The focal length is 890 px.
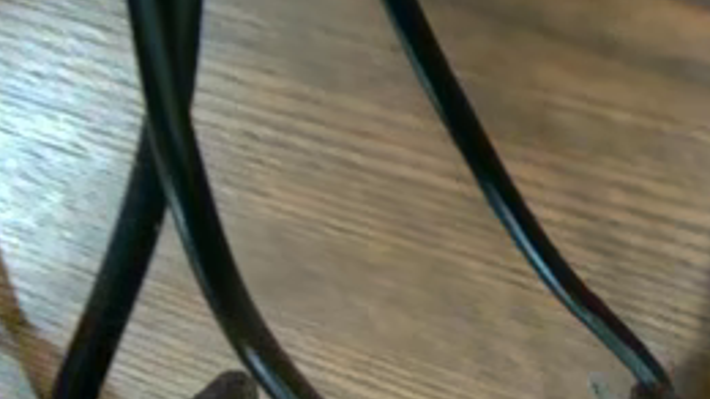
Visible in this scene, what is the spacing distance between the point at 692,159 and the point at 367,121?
0.156ft

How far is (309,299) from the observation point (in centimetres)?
15.2

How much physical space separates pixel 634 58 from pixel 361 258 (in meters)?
0.055

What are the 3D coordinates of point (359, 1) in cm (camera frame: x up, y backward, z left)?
(2.9, -12.6, -0.1)

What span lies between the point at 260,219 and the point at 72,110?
3.7 cm

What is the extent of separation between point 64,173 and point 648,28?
0.103 meters

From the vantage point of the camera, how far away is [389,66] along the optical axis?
0.129 m

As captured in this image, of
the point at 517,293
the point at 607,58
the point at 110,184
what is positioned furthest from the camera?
the point at 110,184

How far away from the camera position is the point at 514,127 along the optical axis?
0.125 metres

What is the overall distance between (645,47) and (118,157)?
3.52 inches

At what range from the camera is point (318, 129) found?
13.8cm

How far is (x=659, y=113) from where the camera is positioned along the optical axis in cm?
11.6

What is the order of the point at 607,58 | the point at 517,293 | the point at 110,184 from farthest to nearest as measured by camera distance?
the point at 110,184, the point at 517,293, the point at 607,58

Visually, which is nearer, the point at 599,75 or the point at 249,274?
the point at 599,75

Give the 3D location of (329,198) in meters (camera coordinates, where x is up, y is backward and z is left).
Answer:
(0.000, -0.142, 0.004)

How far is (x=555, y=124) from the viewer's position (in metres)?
0.123

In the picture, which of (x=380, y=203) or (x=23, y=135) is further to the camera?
(x=23, y=135)

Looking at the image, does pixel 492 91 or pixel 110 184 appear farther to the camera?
pixel 110 184

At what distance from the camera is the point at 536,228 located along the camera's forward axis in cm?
12.9

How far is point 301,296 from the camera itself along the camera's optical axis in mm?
152

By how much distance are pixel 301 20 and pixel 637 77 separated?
0.050m

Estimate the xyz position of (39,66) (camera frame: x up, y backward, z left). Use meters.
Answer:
(0.023, -0.153, 0.052)

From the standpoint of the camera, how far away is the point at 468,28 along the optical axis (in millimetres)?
122
